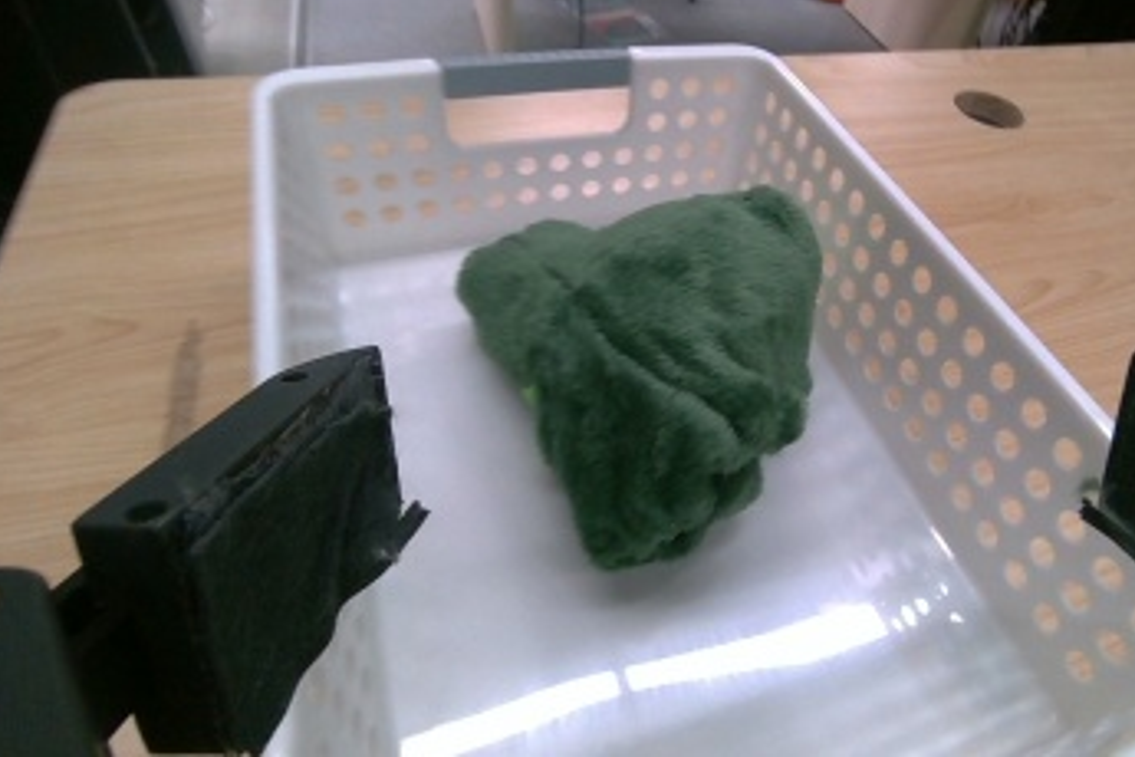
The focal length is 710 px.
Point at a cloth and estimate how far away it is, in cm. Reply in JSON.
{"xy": [669, 363], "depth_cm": 19.7}
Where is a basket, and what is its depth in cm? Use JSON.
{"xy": [274, 215], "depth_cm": 20.7}
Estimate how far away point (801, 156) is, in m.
0.30
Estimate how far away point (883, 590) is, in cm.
23.9
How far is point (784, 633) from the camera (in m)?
0.23
